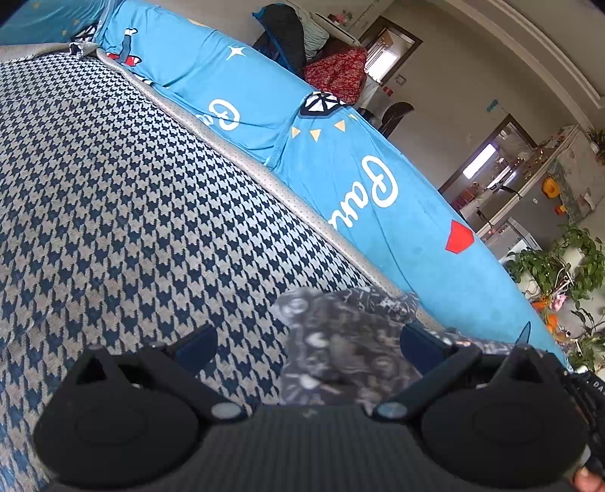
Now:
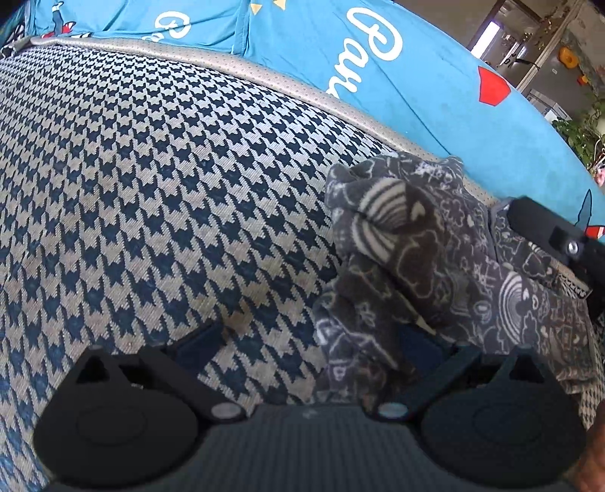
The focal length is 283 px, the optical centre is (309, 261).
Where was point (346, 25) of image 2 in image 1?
[359, 170]
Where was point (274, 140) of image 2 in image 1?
[285, 260]
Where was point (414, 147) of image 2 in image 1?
[384, 279]
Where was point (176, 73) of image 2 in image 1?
[219, 169]
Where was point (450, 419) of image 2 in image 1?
on the gripper
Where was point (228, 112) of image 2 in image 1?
[255, 225]
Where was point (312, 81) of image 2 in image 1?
[320, 210]
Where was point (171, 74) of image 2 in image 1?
[215, 168]
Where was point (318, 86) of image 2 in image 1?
[323, 215]
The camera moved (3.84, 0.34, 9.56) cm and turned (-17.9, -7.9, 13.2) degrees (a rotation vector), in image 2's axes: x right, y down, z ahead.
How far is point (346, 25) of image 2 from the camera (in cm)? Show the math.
In image 1: (359, 170)
Lens distortion: too large to triangulate
Depth ~ 26.1 cm
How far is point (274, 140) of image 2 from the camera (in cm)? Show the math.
In image 1: (285, 260)
Lens distortion: too large to triangulate
Depth ~ 24.6 cm
